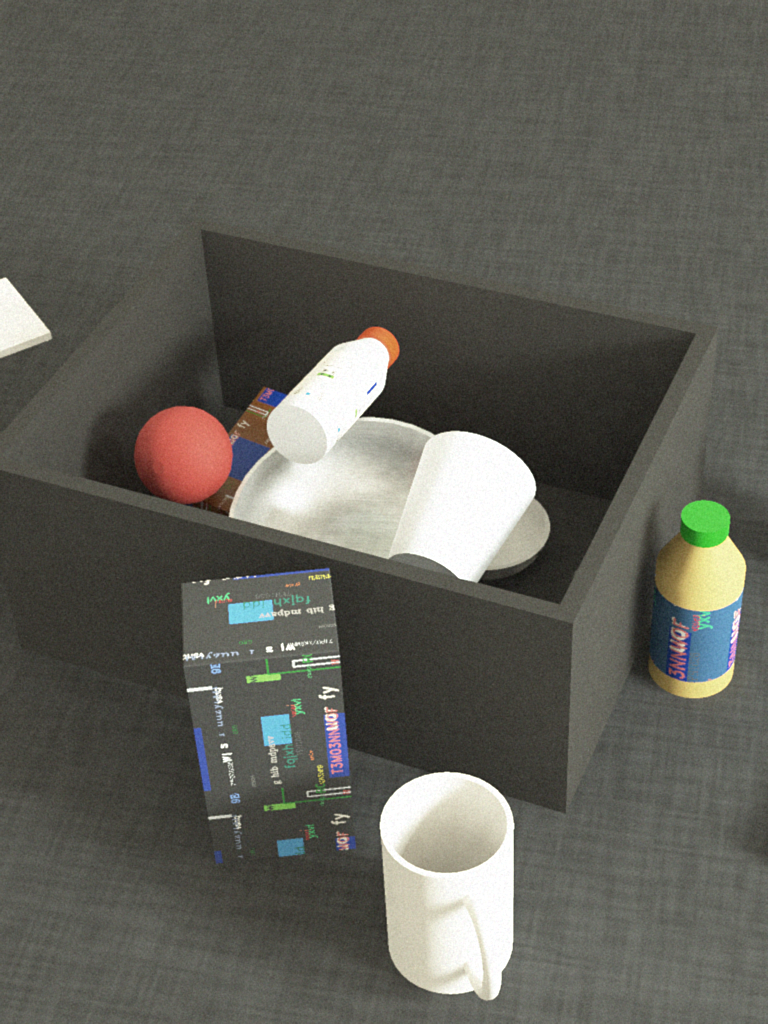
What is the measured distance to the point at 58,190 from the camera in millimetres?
1733

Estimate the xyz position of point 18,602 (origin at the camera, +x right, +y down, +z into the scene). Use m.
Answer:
(-0.248, 0.061, 1.253)

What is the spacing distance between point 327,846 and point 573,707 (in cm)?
17.7

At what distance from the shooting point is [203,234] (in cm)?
136.7

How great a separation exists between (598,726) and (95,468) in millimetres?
397

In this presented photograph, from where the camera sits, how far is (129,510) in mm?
1142

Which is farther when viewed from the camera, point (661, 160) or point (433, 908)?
point (661, 160)

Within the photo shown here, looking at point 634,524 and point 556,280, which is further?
point 556,280

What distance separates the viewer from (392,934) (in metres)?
1.063

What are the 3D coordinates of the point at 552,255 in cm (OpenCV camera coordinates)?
(14.8, -22.5, 161.9)

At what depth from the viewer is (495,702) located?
44.02 inches

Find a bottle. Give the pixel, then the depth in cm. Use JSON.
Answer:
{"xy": [696, 605], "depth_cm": 117.0}

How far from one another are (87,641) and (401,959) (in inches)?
12.89

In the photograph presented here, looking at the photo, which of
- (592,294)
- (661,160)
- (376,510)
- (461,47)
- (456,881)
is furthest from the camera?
(461,47)

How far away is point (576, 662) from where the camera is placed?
108.1 cm

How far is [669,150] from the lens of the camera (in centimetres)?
174.0

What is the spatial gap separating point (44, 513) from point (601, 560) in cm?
35.8

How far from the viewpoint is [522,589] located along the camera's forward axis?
1306mm
